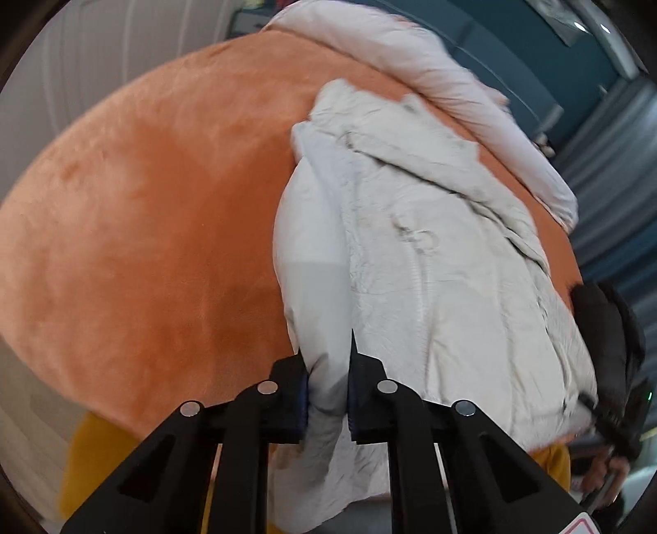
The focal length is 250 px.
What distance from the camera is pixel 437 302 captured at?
0.744 feet

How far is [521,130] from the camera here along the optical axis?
1238mm

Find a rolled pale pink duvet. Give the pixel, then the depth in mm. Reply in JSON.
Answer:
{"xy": [431, 74], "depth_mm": 641}

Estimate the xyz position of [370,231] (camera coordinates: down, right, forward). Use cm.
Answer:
(-4.4, 4.0, 24.6)

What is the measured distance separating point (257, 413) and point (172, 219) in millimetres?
196

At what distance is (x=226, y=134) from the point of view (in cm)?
26.2

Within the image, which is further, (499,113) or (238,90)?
(499,113)

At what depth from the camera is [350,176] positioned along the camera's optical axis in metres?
0.275

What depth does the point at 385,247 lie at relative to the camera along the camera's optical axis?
24.1cm

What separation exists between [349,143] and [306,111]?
0.123 meters

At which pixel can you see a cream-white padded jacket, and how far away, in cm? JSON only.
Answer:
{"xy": [431, 255], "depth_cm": 25.6}

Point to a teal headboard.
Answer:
(546, 54)

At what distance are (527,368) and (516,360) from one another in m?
0.030

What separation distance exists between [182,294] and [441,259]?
0.253 meters

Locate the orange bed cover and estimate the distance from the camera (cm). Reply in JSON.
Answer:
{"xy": [156, 214], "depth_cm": 18.7}

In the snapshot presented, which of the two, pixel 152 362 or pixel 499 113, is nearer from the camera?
pixel 152 362

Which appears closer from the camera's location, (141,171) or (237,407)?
(237,407)

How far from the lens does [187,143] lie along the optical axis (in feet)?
0.764

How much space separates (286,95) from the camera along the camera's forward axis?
35.8 centimetres

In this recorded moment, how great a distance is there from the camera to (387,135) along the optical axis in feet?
1.111

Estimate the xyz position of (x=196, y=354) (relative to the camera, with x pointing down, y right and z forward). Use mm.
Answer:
(56, -96, 161)
